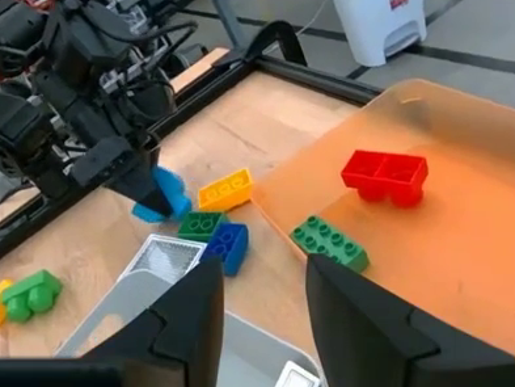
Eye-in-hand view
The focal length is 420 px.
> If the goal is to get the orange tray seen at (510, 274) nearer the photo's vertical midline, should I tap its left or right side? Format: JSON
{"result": "right"}
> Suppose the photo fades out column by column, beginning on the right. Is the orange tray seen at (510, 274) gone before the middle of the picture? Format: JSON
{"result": "yes"}
